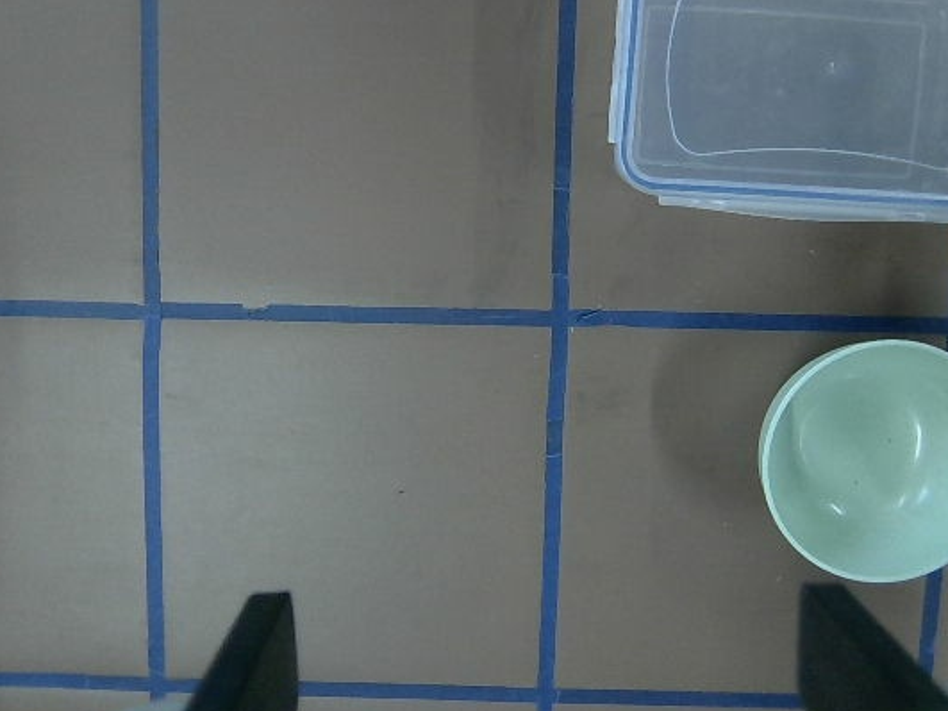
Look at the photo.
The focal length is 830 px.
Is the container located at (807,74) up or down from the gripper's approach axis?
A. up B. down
A
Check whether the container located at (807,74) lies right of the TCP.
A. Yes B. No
A
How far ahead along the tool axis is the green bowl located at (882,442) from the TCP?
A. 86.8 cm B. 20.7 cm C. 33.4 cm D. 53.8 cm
C
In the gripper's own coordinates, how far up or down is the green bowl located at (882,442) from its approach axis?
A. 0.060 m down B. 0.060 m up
A
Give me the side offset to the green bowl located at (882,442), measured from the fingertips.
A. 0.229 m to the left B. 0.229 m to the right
B
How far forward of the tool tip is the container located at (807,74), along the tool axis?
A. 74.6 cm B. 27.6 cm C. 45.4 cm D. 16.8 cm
B
